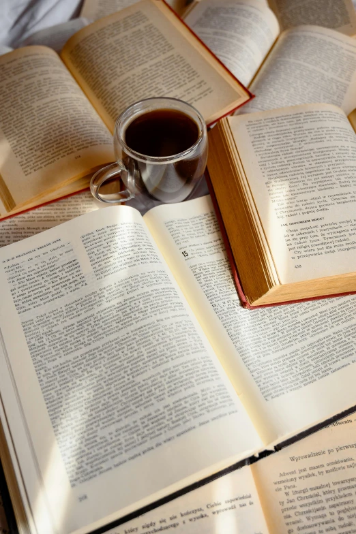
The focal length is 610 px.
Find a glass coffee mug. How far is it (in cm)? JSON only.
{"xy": [155, 152], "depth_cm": 53.3}
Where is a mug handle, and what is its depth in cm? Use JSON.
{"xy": [104, 178], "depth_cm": 55.1}
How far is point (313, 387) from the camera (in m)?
0.487
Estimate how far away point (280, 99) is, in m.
0.642
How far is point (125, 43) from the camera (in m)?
0.646
